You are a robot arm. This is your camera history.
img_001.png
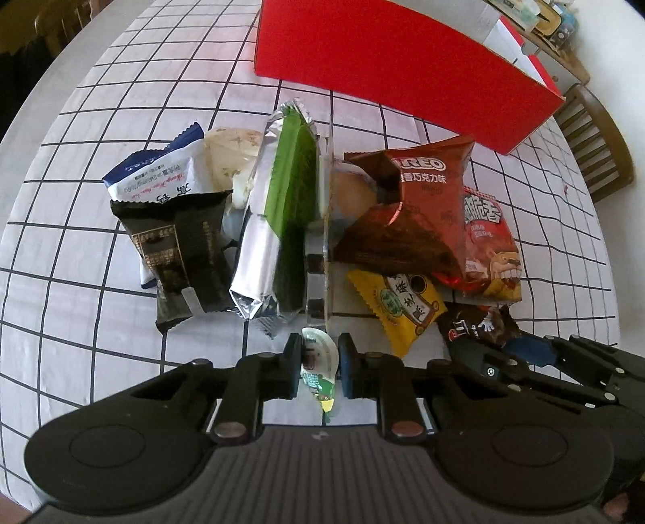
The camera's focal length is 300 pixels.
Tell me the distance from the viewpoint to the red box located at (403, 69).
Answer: 7.7 inches
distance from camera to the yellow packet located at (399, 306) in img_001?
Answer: 6.5 inches
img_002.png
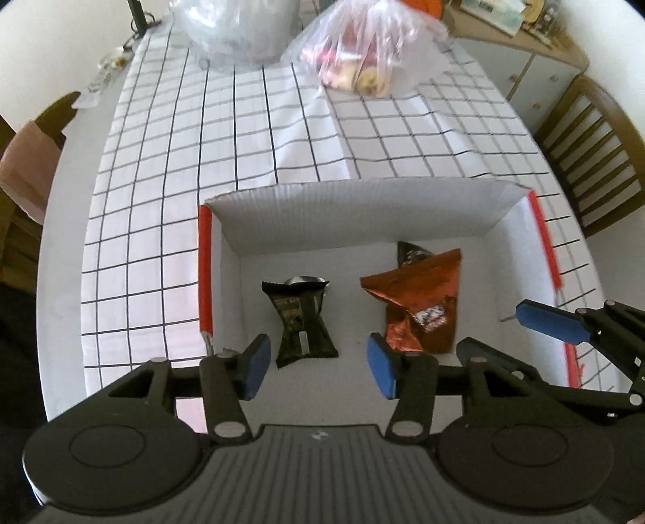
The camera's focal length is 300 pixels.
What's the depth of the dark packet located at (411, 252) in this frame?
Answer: 11.5 inches
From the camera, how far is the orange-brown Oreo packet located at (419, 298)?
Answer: 9.0 inches
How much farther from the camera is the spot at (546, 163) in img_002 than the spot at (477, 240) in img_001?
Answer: 6.7 inches
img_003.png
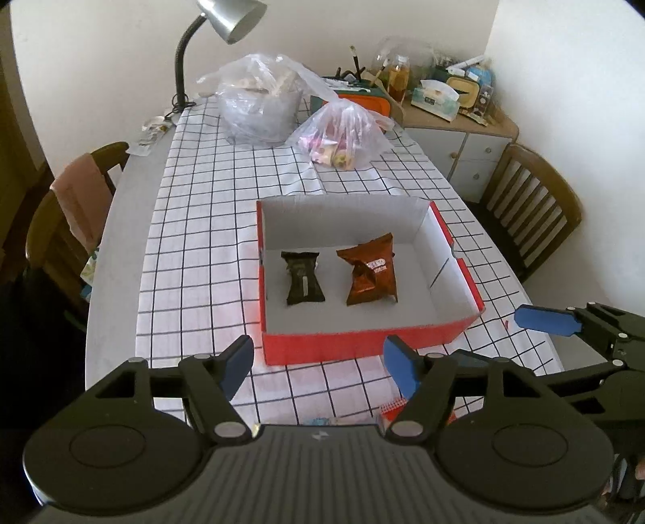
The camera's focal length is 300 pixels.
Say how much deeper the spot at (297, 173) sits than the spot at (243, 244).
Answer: 5.3 inches
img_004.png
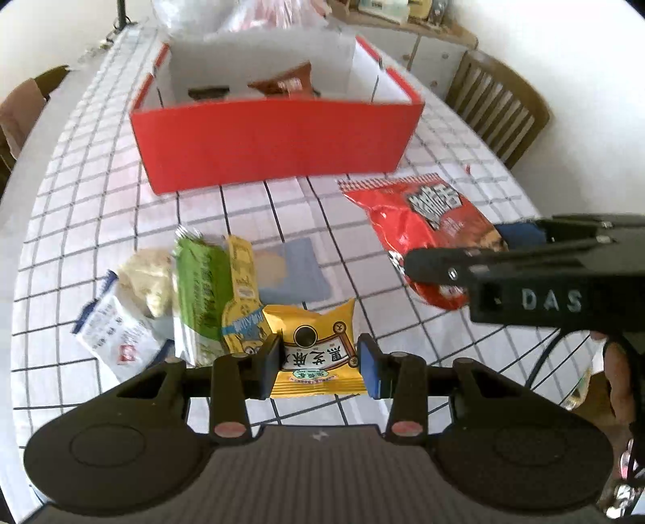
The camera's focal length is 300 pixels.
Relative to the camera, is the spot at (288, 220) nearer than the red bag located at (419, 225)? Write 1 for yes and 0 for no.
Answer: 0
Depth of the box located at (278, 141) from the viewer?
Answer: 10.1 inches
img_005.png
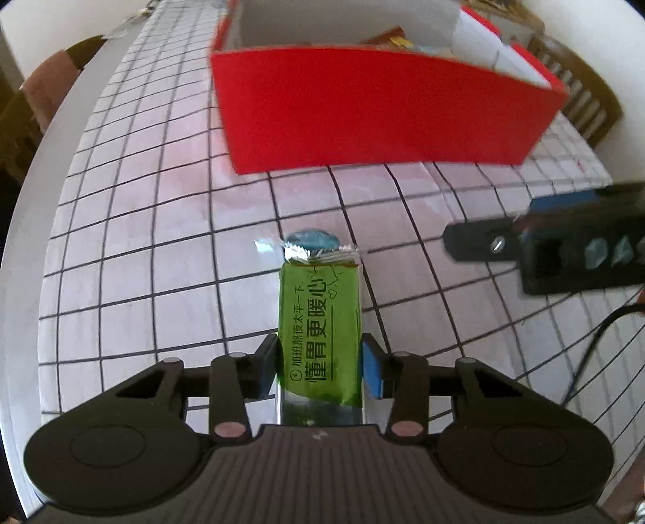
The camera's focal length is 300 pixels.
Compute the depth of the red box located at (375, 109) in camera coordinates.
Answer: 6.8 inches
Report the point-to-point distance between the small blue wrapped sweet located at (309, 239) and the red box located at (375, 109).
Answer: 3.7 inches
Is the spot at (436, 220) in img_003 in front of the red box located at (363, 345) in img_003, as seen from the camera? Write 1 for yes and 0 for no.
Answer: 0
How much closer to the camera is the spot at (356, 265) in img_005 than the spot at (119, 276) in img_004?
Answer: 1.6 inches
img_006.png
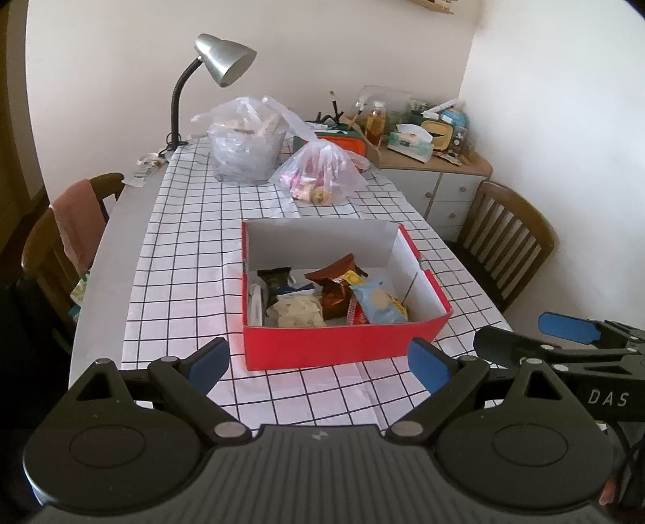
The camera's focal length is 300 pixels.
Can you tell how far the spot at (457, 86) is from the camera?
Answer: 44.4 inches
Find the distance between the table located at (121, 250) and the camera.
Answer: 20.3 inches
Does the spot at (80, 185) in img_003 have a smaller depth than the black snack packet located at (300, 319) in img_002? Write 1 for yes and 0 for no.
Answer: 0
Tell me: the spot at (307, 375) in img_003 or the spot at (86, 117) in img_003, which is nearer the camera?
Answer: the spot at (307, 375) in img_003
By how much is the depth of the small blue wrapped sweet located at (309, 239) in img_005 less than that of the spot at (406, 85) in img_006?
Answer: 34.9 inches
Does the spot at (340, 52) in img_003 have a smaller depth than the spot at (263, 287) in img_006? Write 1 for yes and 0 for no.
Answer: 0
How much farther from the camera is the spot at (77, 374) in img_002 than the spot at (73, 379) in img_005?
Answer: 4.0 inches
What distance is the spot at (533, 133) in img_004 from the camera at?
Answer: 28.2 inches
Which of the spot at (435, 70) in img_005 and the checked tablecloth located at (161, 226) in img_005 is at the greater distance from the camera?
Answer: the checked tablecloth located at (161, 226) in img_005
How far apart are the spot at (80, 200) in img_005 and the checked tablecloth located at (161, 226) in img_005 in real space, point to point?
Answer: 4.4 inches
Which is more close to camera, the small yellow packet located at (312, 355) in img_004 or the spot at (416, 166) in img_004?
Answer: the small yellow packet located at (312, 355) in img_004
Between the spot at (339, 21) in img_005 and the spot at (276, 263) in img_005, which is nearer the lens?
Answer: the spot at (276, 263) in img_005
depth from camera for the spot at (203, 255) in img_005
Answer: 7.5 inches
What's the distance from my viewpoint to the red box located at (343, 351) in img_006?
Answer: 15.0 inches
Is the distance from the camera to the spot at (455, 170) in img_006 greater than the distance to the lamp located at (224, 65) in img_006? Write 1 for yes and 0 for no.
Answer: 1
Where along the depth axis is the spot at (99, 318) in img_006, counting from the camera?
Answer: 15.5 inches
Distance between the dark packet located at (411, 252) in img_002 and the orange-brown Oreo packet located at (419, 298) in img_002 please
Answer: 3.1 inches
